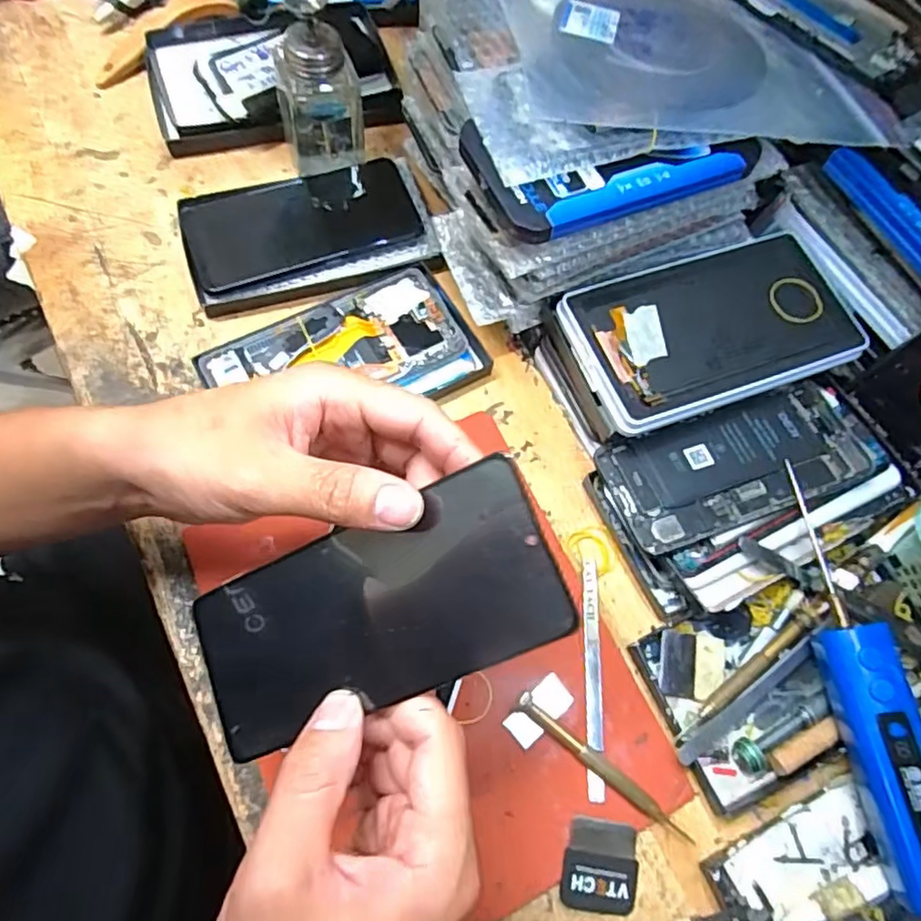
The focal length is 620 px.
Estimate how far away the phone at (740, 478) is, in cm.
38.9
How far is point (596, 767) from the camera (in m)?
0.327
